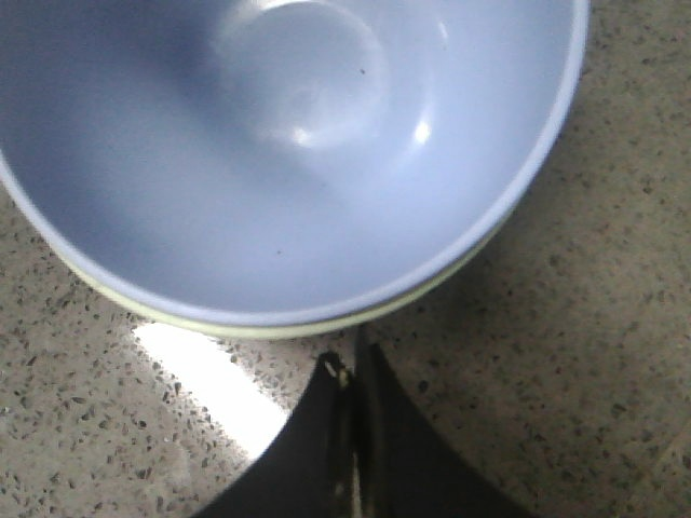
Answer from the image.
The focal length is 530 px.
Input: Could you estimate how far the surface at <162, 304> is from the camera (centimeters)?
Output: approximately 10.9 cm
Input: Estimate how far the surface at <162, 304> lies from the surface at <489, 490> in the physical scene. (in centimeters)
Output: approximately 7.3 cm
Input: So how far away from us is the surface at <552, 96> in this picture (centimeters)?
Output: approximately 10.3 cm
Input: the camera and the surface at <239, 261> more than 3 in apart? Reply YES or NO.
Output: YES
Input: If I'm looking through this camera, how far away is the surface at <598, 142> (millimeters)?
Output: approximately 171 mm
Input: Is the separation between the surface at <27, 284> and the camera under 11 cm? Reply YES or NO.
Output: NO
